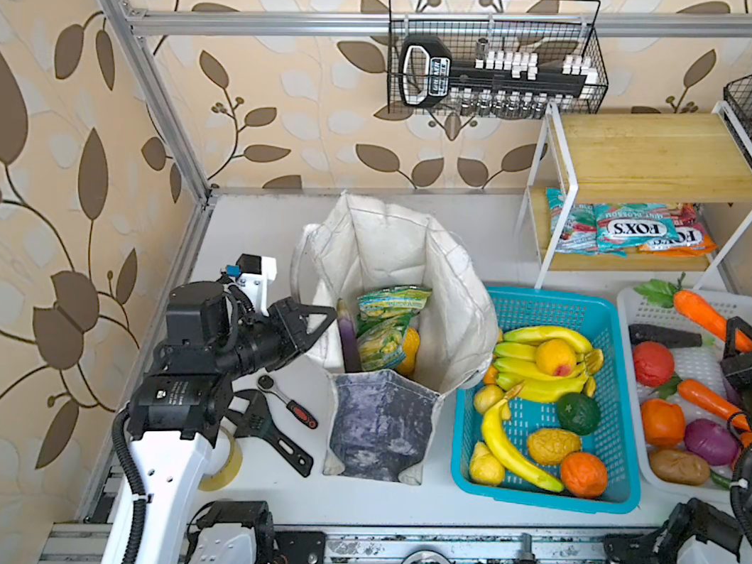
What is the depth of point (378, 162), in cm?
120.2
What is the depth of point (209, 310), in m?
0.556
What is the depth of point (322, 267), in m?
0.796
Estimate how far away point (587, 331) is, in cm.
93.6
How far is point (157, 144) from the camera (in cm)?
110.3
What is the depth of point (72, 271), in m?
0.827
